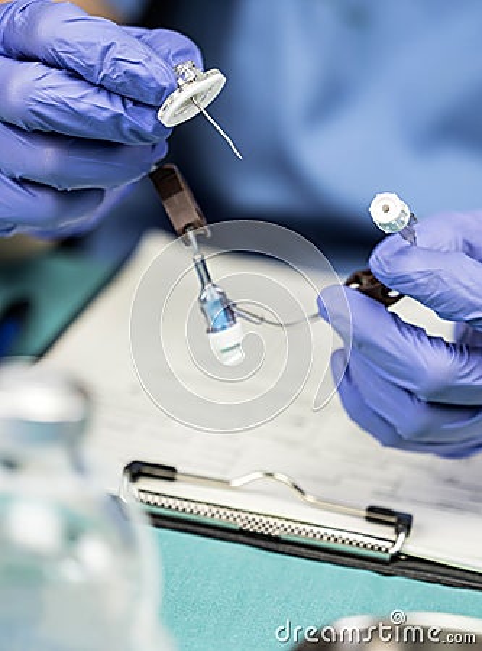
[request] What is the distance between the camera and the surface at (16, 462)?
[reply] 501 millimeters
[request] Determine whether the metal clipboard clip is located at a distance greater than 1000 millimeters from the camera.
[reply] no
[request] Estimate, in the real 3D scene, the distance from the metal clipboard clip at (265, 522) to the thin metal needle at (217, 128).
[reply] 153 millimeters
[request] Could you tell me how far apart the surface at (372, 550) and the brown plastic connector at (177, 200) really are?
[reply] 154 millimeters
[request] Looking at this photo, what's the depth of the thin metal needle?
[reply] 652 millimeters
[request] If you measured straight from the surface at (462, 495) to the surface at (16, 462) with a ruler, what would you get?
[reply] 260 millimeters
